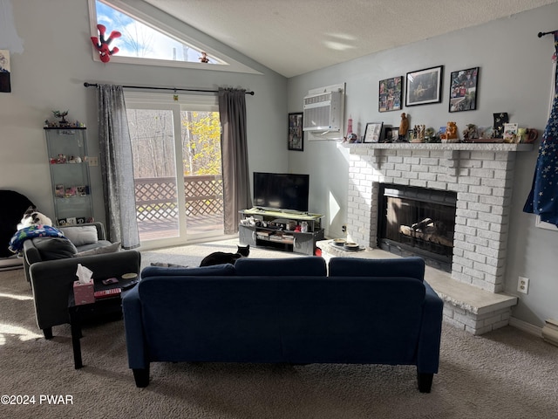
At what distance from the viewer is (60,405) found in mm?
2180

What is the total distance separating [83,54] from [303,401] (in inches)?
186

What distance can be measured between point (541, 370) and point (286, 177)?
358 cm

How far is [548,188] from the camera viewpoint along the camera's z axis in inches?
105

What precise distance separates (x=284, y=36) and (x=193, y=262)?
3055 millimetres

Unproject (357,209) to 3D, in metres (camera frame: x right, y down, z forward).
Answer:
(0.98, -0.01, 4.59)

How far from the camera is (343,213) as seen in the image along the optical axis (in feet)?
16.9

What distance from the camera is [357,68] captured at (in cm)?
461

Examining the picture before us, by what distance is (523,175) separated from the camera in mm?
2947

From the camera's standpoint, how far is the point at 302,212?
523cm

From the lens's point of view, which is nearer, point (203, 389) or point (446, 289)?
point (203, 389)

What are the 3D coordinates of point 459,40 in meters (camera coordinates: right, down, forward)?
(1.64, -1.53, 3.35)

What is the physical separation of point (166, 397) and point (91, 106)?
12.9ft

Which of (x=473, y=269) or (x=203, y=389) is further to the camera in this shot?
(x=473, y=269)

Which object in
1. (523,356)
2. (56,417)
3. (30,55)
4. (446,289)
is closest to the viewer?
(56,417)

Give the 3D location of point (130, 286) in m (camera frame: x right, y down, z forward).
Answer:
(-1.09, 0.56, 2.71)

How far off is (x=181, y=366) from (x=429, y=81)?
133 inches

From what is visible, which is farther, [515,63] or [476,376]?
[515,63]

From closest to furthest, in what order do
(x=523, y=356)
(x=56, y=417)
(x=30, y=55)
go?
(x=56, y=417), (x=523, y=356), (x=30, y=55)

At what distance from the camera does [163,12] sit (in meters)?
4.98

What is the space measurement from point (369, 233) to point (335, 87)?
204 cm

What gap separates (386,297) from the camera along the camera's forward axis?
220 centimetres

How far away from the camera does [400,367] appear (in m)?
2.54
